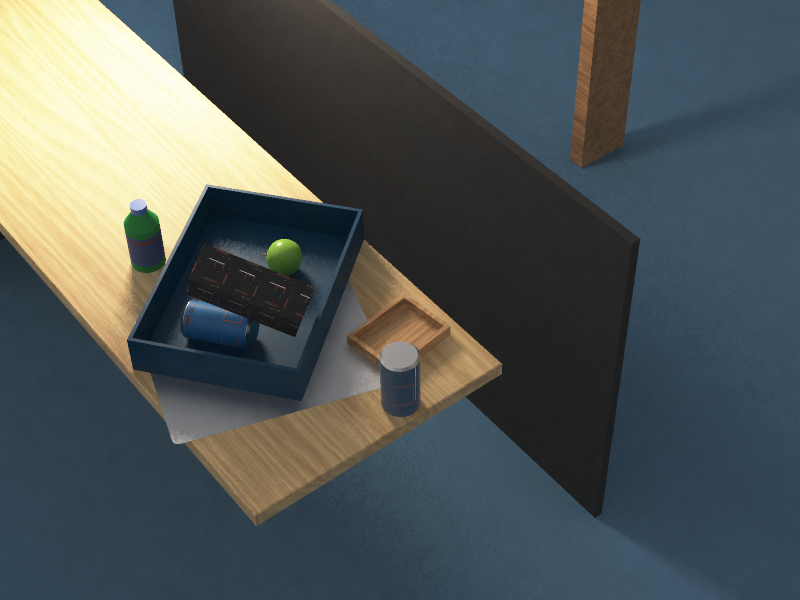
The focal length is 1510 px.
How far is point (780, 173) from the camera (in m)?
3.918
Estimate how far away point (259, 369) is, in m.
2.488
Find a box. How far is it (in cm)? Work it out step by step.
Pixel: (249, 290)
Edges: (193, 268), (304, 311)
Size in the image = sqrt((304 - 193)**2 + (311 - 268)**2) = 119 px
Physical size ~ 19.8 cm
Depth = focal length * physical size / size in the image = 1510 * 19.8 / 119 = 251.2 cm
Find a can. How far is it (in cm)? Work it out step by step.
Pixel: (400, 379)
Edges: (380, 379), (420, 379)
Size in the image = 420 - 380 = 40 px
Physical size ~ 6.5 cm
Depth = focal length * physical size / size in the image = 1510 * 6.5 / 40 = 245.4 cm
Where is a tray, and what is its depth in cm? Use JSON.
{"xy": [398, 327], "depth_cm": 262.9}
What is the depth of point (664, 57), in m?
4.264
